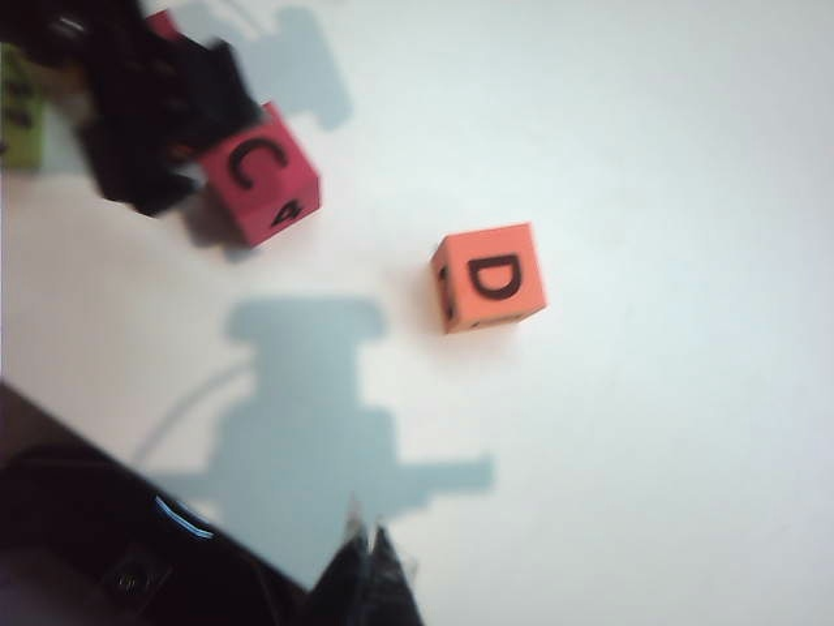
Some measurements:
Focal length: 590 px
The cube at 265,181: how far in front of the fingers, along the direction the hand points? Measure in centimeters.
24.8 centimeters

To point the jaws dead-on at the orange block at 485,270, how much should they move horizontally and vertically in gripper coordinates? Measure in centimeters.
3.8 centimeters right, 7.3 centimeters down

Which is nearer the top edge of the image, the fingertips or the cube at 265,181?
The cube at 265,181

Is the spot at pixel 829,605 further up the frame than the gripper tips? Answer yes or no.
No

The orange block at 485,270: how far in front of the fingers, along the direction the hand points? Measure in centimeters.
23.4 centimeters

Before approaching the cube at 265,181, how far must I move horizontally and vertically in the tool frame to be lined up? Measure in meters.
0.083 meters left, 0.027 meters down

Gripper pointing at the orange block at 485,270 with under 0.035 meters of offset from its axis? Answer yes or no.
No

